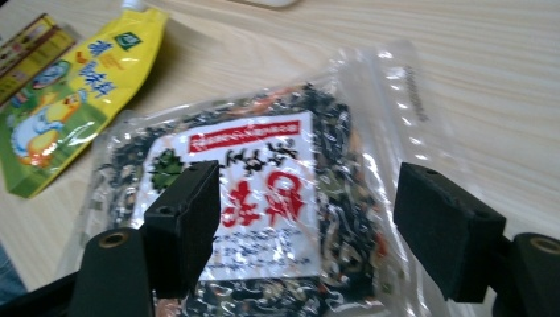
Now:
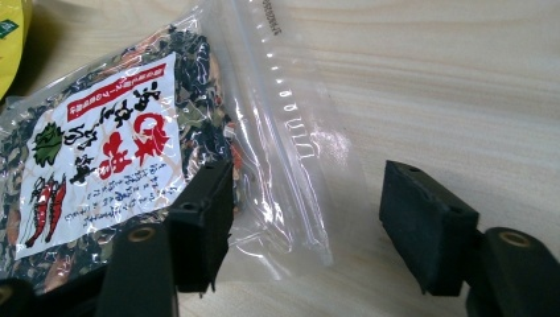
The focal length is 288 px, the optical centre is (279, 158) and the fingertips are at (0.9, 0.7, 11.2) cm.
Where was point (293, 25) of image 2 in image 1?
[441, 115]
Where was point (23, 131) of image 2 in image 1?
[138, 149]
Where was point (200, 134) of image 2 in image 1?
[340, 209]
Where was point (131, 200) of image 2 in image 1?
[258, 259]
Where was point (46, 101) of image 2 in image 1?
[166, 125]
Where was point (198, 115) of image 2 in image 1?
[336, 186]
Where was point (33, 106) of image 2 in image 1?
[151, 126]
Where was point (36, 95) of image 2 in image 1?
[156, 116]
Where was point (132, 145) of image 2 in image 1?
[262, 201]
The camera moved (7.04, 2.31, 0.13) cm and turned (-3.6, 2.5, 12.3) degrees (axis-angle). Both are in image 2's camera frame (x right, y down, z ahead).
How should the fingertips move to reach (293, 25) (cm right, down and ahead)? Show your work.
Match in image 1: (441, 115)
Lens distortion: small
Corrected for the turn = (441, 115) rotated by (3.6, -2.5, -12.3) degrees = (413, 65)
Parallax in x = 413 - 293 = 120 px
Pixels from centre = 413 - 279 = 134 px
Depth = (focal length × move right - pixels from centre × move ahead) / parallax = (288 × 7.04 - 134 × 0.13) / 120 = (2027.52 - 17.42) / 120 = 2010.1 / 120 = 16.8 cm
Right of the camera = (x - centre x) × depth / focal length = (293 - 279) × 16.8 / 288 = 0.8 cm
Down from the camera = (y - centre y) × depth / focal length = (25 - 158) × 16.8 / 288 = -7.8 cm
From the fingertips = (right, down, depth) - fingertips = (0.8, -7.8, 16.8) - (0.9, 0.7, 11.2) = (-0.1, -8.5, 5.6) cm
Is that point where the fingertips would close? no
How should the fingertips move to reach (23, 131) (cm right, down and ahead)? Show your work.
Match in image 1: (138, 149)
Lens distortion: small
Corrected for the turn = (138, 149) rotated by (3.6, -2.5, -12.3) degrees = (121, 163)
Parallax in x = 121 - 23 = 98 px
Pixels from centre = 121 - 279 = -158 px
Depth = (focal length × move right - pixels from centre × move ahead) / parallax = (288 × 7.04 - (-158) × 0.13) / 98 = (2027.52 - (-20.54)) / 98 = 2048.06 / 98 = 20.9 cm
Right of the camera ≈ -18.8 cm
Down from the camera ≈ -2.0 cm
From the fingertips = (right, down, depth) - fingertips = (-18.8, -2.0, 20.9) - (0.9, 0.7, 11.2) = (-19.7, -2.7, 9.7) cm
Is that point where the fingertips would close? no
